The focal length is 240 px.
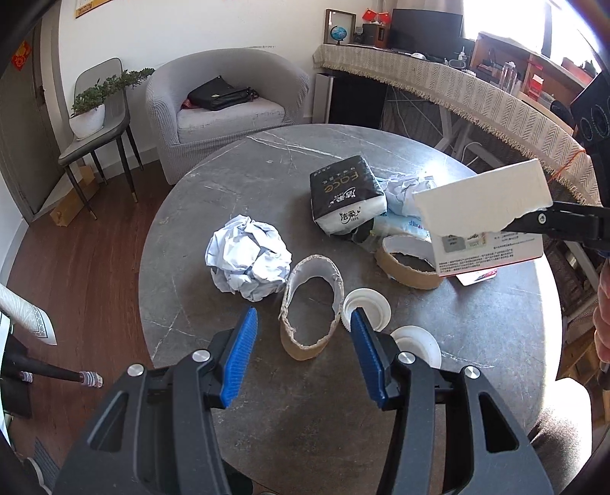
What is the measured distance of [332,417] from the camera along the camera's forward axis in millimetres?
103

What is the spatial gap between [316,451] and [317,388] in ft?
0.12

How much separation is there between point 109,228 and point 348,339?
4.130 feet

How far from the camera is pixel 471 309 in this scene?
5.81 inches

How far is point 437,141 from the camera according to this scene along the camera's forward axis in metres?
1.16

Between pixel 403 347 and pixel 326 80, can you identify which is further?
pixel 326 80

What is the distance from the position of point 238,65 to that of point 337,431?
1.47 m

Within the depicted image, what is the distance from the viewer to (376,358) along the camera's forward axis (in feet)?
0.26

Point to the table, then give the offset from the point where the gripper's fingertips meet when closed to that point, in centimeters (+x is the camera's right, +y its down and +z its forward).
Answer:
[343,427], offset (2.2, 5.9, -3.2)

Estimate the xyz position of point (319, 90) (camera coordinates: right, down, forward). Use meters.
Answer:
(0.112, -1.094, 1.312)

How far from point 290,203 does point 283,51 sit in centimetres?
155.4

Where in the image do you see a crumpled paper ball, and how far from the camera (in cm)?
[248,263], 12.5 cm

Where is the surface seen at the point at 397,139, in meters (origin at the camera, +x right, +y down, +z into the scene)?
(0.166, -0.198, 0.352)

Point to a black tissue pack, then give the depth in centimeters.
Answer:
[345,194], 16.4 centimeters

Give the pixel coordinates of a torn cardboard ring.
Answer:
(311, 305)

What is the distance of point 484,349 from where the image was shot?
4.92 inches

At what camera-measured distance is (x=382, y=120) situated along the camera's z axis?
1492mm

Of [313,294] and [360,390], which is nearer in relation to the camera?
[360,390]

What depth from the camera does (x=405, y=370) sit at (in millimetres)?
67

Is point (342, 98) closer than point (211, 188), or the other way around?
point (211, 188)

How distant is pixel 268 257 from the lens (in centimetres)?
13.1
